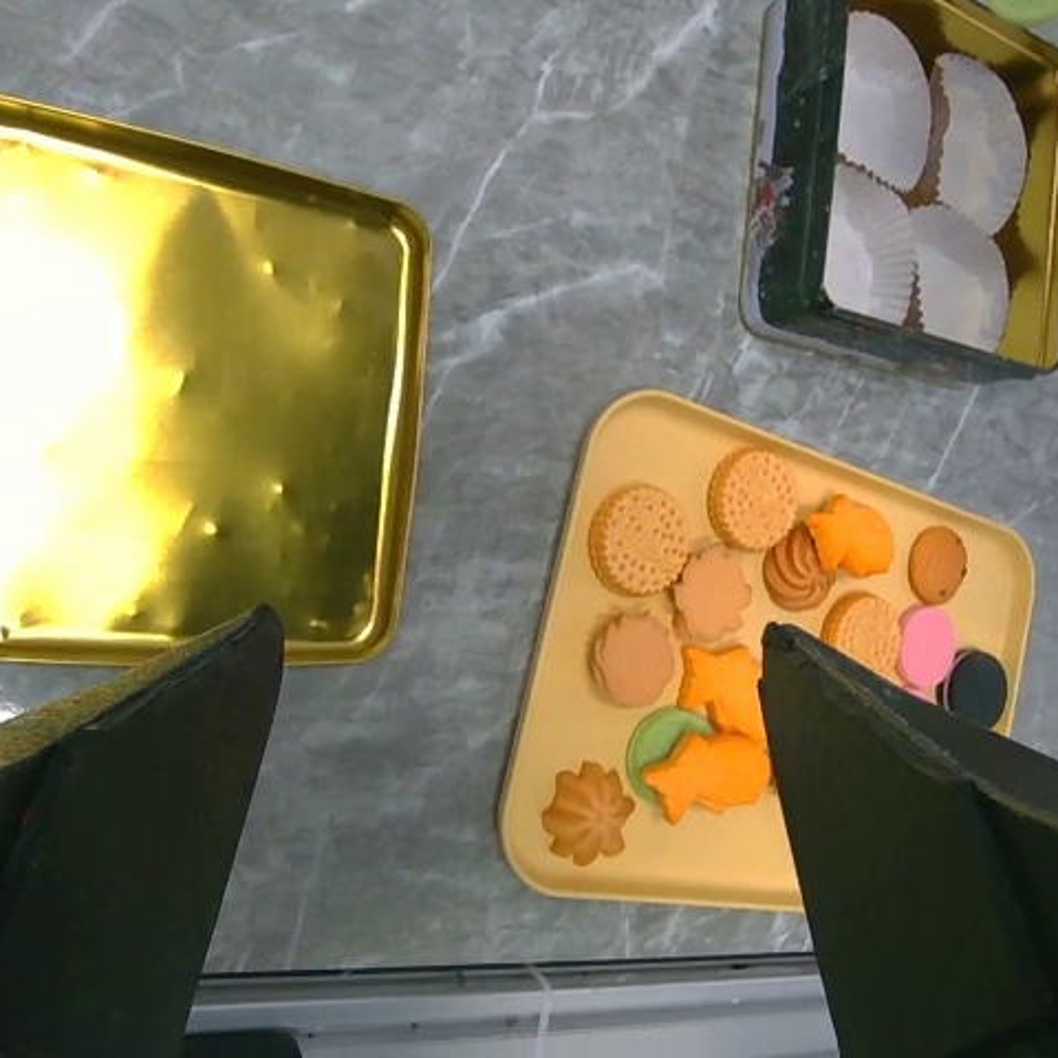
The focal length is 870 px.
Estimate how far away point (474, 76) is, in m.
0.35
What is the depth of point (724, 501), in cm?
39.5
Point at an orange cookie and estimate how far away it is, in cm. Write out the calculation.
Location: (754, 483)
Edge pixels: (752, 448), (752, 549)
Size in pixels = 549 - 448 = 101 px
True size: about 4.7 cm
Depth = focal length * true size / size in pixels = 870 * 4.7 / 101 = 40.5 cm
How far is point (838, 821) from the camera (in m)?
0.11
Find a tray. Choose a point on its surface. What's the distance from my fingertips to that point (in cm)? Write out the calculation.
Where the fingertips would meet: pixel (517, 637), depth: about 14.9 cm
Tray: pixel (137, 353), depth: about 29.5 cm
Forward = object depth - fingertip depth = 29.5 - 14.9 = 14.6 cm
Right of the fingertips: about -13.7 cm
Down from the fingertips: about -8.0 cm
Distance = sqrt(forward^2 + right^2 + down^2) = sqrt(14.6^2 + (-13.7)^2 + (-8.0)^2) = 21.6 cm
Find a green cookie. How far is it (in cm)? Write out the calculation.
Location: (666, 726)
Edge pixels: (632, 786), (689, 710)
Size in pixels = sqrt((689 - 632)^2 + (786 - 710)^2) = 95 px
True size: about 4.2 cm
Depth = focal length * true size / size in pixels = 870 * 4.2 / 95 = 38.5 cm
